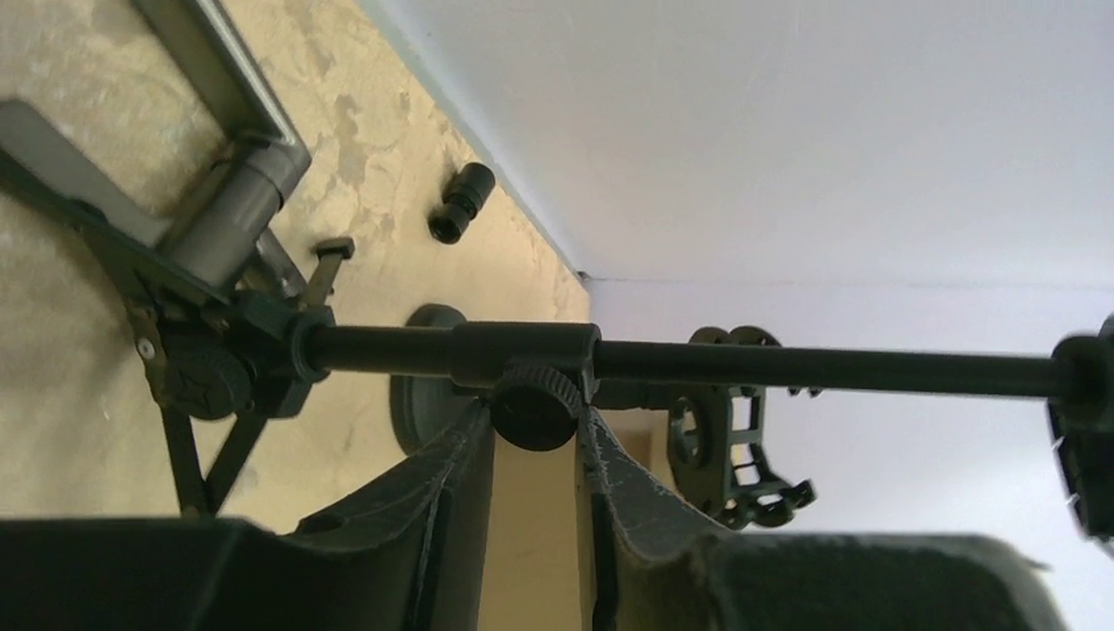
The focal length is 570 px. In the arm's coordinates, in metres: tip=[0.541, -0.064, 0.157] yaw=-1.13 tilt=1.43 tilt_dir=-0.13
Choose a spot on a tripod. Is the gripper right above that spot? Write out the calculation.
Tripod: at (242, 341)
Going straight down, the gripper lands at: (270, 409)
Error right in the image ≈ -0.008 m
Error up in the image ≈ 0.019 m
Image right, in the arm's axes = (cos(yaw), sin(yaw)) = (cos(-1.13), sin(-1.13)) = (0.427, -0.904)
Image up, in the arm's axes = (-sin(yaw), cos(yaw)) = (0.904, 0.427)
Move = error right × image right + error up × image up = -0.008 × (0.427, -0.904) + 0.019 × (0.904, 0.427) = (0.014, 0.015) m
Goal = tip + move = (0.541, -0.064) + (0.014, 0.015) = (0.555, -0.049) m
Distance to move = √(0.014² + 0.015²) = 0.021 m
Lined up (within 0.02 m)? 0.021 ≥ 0.02, so no
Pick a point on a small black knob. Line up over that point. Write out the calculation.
Small black knob: at (539, 404)
Going straight down, the gripper lands at: (270, 409)
Error right in the image ≈ -0.018 m, after correcting for the viewing angle (in raw pixels, the point is right of the landing spot)
Error up in the image ≈ 0.003 m
Image right, in the arm's axes = (cos(yaw), sin(yaw)) = (cos(-1.13), sin(-1.13)) = (0.427, -0.904)
Image up, in the arm's axes = (-sin(yaw), cos(yaw)) = (0.904, 0.427)
Move = error right × image right + error up × image up = -0.018 × (0.427, -0.904) + 0.003 × (0.904, 0.427) = (-0.005, 0.018) m
Goal = tip + move = (0.541, -0.064) + (-0.005, 0.018) = (0.536, -0.046) m
Distance to move = √((-0.005)² + 0.018²) = 0.019 m
Lined up already (within 0.02 m)? 0.019 < 0.02, so yes
